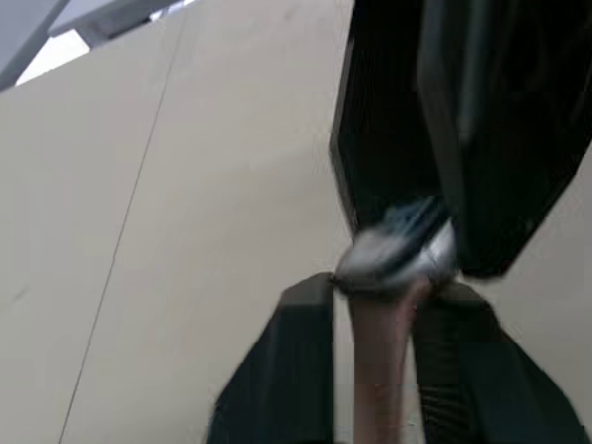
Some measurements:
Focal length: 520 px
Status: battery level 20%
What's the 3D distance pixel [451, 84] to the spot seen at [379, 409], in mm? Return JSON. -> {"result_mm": 54}
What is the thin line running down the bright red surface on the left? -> The surface is cream or off-white, not red.
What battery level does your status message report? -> The status message reports a battery level of 20%.
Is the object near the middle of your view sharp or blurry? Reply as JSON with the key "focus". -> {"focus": "blurry"}
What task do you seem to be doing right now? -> I seem to be handling a whitish and pinkish-tan object close to a dark, open container-like thing, perhaps putting it in or taking it out.
